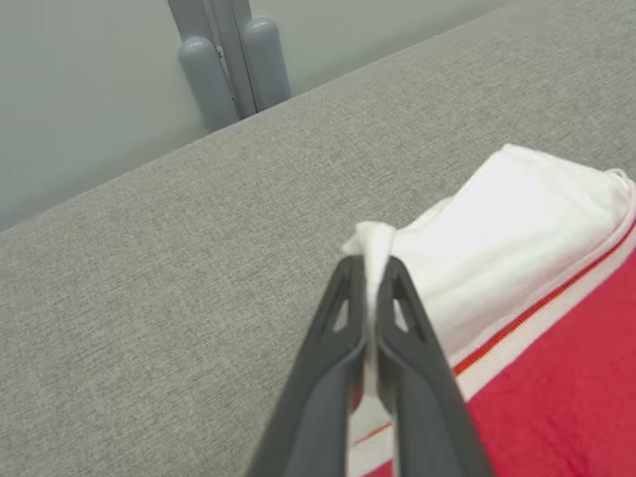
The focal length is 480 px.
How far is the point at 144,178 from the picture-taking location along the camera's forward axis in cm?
26.0

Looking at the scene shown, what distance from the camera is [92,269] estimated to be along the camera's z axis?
223 millimetres

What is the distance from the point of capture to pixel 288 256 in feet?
0.702

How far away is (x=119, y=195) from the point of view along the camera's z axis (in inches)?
9.93

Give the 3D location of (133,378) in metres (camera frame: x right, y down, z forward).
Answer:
(-0.071, 0.054, 0.189)

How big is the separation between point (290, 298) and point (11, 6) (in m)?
0.388

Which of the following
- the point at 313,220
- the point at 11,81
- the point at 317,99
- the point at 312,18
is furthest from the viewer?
the point at 312,18

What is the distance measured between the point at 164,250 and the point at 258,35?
0.389 m

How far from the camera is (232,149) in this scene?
0.877ft

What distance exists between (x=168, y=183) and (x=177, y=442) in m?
0.132

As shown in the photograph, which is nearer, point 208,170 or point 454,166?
point 454,166

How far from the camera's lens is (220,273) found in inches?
8.37

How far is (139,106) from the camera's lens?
54.3 cm

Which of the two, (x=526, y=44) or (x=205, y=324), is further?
(x=526, y=44)

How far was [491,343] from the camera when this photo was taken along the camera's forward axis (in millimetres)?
172

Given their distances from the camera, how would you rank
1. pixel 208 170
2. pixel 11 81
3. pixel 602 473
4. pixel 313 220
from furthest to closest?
pixel 11 81 > pixel 208 170 > pixel 313 220 > pixel 602 473

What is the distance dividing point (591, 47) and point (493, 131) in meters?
0.108

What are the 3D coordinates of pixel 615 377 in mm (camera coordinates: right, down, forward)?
(110, 51, 168)

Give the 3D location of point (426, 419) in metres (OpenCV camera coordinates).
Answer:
(0.016, 0.027, 0.069)

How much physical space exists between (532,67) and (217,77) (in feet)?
1.221

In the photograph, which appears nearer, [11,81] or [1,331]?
[1,331]

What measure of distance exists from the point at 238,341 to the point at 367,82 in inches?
7.11

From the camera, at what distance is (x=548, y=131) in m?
0.245
